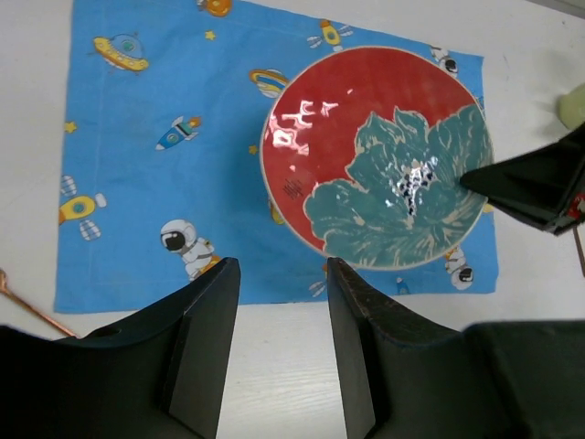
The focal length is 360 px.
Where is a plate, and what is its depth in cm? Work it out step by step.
Location: (375, 133)
Edges: (358, 266), (393, 49)
Size in pixels = √((393 − 358)² + (266 − 49)²) = 220 px
True size ≈ 20.2 cm
Distance = focal length × true size ÷ size in pixels = 360 × 20.2 ÷ 220 = 33.1 cm
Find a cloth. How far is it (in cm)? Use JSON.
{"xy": [177, 81], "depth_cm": 39.1}
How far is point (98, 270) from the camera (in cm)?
34.9
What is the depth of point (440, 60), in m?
0.53
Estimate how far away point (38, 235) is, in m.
0.33
